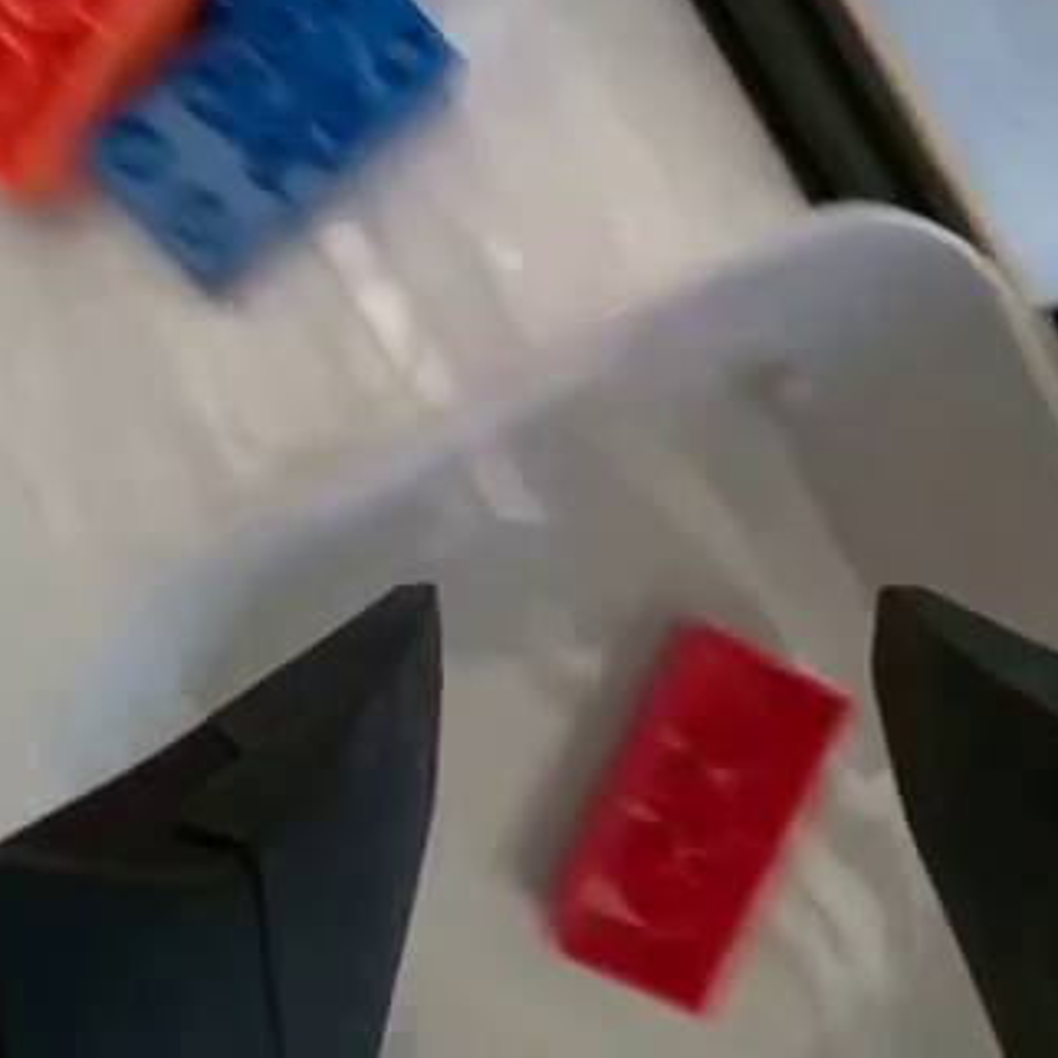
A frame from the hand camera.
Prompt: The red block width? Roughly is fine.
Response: Measured across, the red block comes to 4 centimetres.

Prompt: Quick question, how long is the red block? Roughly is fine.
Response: The estimate for the length of the red block is 7 centimetres.

